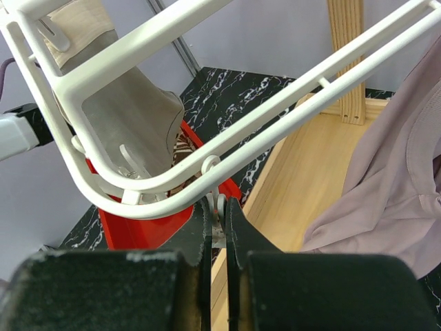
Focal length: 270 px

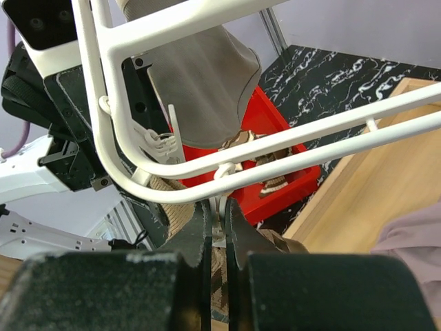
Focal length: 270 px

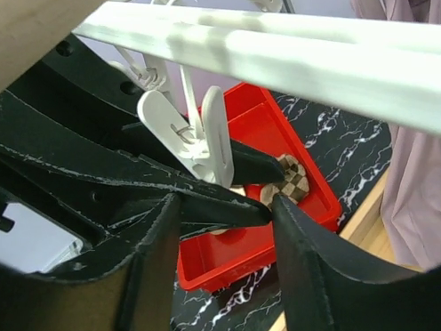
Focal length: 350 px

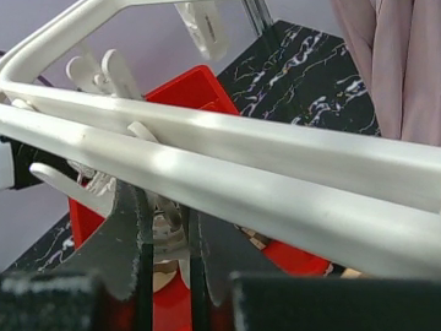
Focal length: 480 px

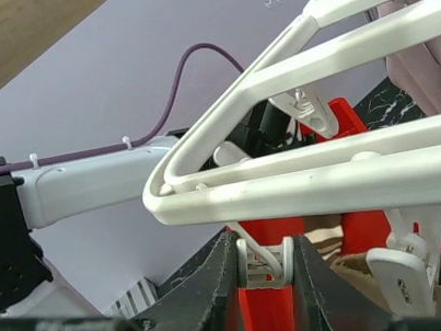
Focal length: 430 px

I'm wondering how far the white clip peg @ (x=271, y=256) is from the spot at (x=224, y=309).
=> 48 millimetres
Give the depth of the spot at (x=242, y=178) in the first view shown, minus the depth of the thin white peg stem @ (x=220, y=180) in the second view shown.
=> 502 millimetres
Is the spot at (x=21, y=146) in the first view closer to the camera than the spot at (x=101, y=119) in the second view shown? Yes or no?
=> no
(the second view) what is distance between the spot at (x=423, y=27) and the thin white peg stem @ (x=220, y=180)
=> 654 millimetres
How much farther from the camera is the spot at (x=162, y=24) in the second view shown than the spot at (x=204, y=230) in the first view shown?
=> 42 millimetres
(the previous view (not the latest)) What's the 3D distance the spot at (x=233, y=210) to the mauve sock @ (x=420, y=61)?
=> 395 millimetres
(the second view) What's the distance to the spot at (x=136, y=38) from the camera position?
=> 145 millimetres
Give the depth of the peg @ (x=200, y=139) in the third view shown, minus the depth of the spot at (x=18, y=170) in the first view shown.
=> -513 millimetres
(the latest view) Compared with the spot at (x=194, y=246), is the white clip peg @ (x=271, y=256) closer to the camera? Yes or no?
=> yes
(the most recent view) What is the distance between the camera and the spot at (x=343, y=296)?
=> 87 millimetres
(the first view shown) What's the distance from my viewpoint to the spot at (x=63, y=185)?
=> 750 millimetres
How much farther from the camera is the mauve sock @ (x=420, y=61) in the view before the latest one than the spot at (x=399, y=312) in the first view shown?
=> 409 millimetres
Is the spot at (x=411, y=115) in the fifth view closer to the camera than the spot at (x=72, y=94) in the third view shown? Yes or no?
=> no
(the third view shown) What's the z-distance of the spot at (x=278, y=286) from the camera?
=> 583 millimetres
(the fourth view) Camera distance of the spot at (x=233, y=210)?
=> 100 millimetres
